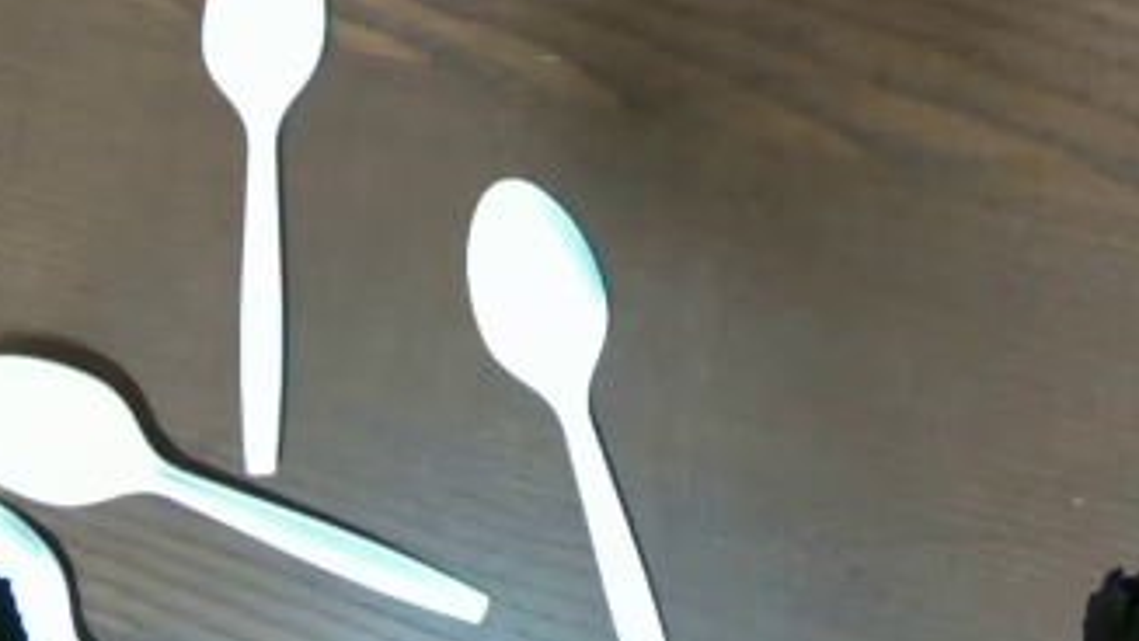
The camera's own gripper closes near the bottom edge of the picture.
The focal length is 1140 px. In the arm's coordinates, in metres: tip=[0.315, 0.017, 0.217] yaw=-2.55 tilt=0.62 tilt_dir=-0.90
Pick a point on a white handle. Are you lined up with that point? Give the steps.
White handle: pixel (621, 566)
Where the gripper would land if lowered vertically: (580, 488)
Error right in the image ≈ 0.011 m
Error up in the image ≈ -0.021 m
Image right, in the arm's axes = (cos(yaw), sin(yaw)) = (cos(-2.55), sin(-2.55)) = (-0.830, -0.558)
Image up, in the arm's axes = (-sin(yaw), cos(yaw)) = (0.558, -0.830)
Move = error right × image right + error up × image up = 0.011 × (-0.830, -0.558) + (-0.021) × (0.558, -0.830) = (-0.021, 0.011) m
Goal = tip + move = (0.315, 0.017) + (-0.021, 0.011) = (0.294, 0.028) m
Length of the move = √((-0.021)² + 0.011²) = 0.024 m
Lined up (within 0.02 m)? 0.024 ≥ 0.02, so no
